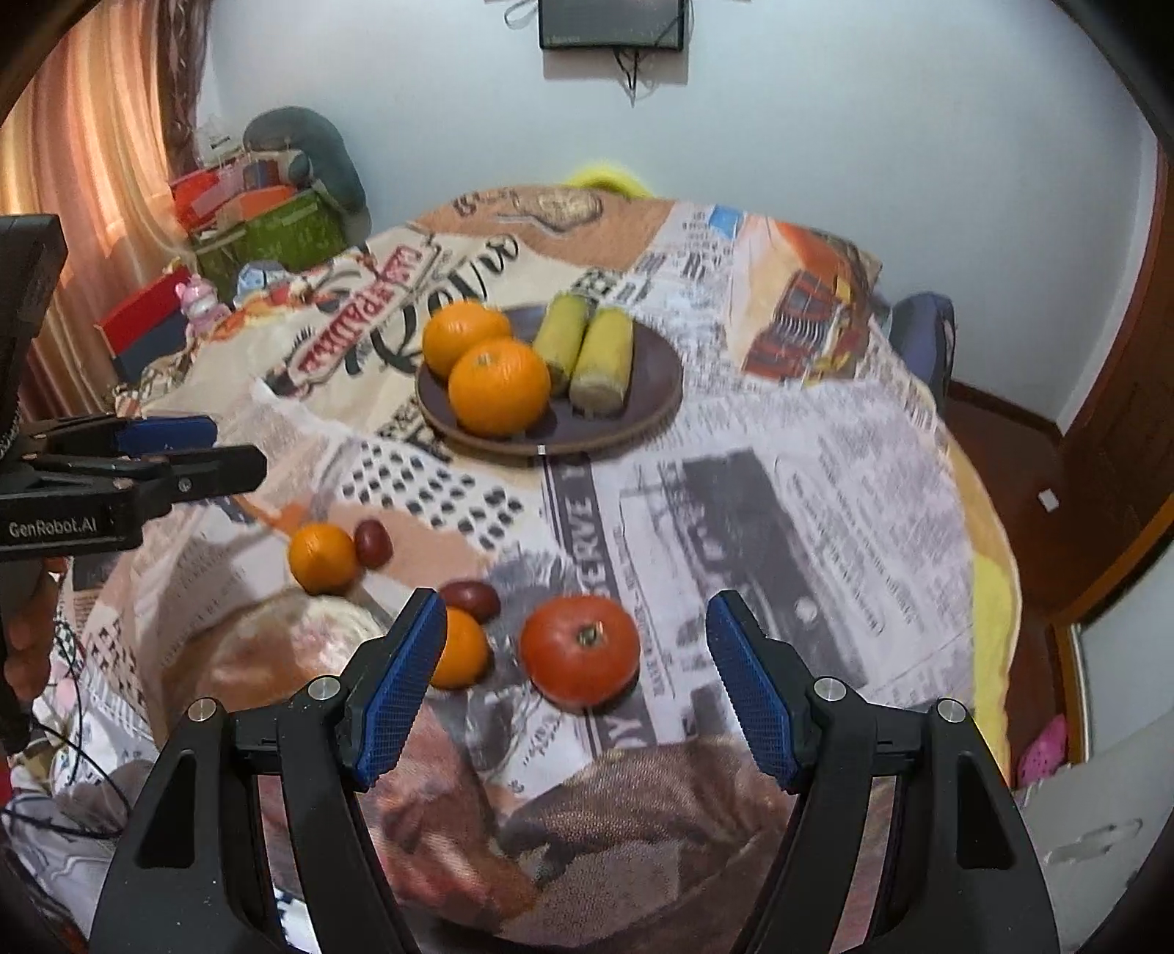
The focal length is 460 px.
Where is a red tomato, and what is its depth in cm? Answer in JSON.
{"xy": [580, 650], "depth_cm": 16.3}
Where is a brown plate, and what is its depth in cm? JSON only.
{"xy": [654, 382], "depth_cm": 31.6}
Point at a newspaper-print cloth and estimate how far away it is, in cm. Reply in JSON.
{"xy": [808, 478], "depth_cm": 26.9}
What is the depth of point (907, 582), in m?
0.213
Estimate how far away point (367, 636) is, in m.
0.173
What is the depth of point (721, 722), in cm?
17.5
